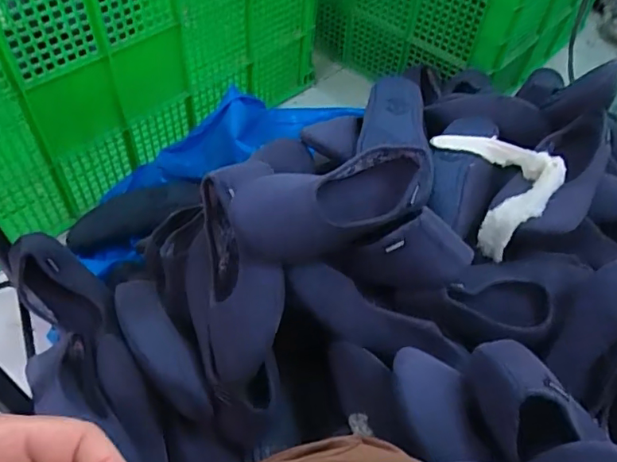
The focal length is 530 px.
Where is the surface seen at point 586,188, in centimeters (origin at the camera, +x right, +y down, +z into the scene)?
(33.8, -5.2, 65.0)

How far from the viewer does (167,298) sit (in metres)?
0.652

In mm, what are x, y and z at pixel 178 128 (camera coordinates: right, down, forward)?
(-264, -209, 1084)

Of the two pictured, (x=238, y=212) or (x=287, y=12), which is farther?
(x=287, y=12)

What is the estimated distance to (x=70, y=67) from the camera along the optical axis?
812 mm

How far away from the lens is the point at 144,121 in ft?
3.233

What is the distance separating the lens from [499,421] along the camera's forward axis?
1.531ft

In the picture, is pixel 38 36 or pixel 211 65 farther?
pixel 211 65

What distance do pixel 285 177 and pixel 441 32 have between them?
0.708 metres

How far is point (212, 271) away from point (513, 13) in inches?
30.91

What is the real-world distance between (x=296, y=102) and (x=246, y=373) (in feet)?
2.662

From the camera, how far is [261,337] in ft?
1.838

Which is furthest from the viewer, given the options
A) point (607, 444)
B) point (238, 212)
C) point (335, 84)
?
point (335, 84)

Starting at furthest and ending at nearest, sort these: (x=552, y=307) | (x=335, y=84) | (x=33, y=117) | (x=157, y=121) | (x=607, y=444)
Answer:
(x=335, y=84), (x=157, y=121), (x=33, y=117), (x=552, y=307), (x=607, y=444)

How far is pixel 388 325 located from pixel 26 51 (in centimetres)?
62.3

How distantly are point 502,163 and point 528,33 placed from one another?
59.5 cm

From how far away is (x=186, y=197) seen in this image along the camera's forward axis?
95.4cm

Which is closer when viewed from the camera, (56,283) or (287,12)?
(56,283)

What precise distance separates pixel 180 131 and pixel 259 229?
2.007 ft

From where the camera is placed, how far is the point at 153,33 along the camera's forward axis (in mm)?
892

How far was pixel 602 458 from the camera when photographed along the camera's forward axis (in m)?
0.440

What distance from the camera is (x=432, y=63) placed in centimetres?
118.4

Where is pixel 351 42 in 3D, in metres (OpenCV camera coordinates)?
(0.104, -0.464, 1.312)
